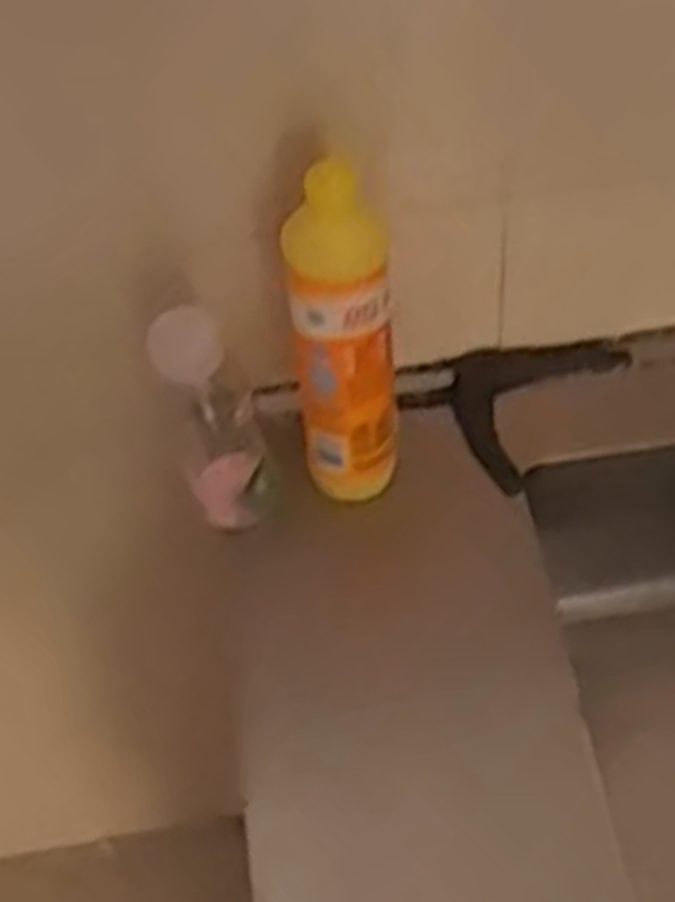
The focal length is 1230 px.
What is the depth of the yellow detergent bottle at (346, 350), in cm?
69.4
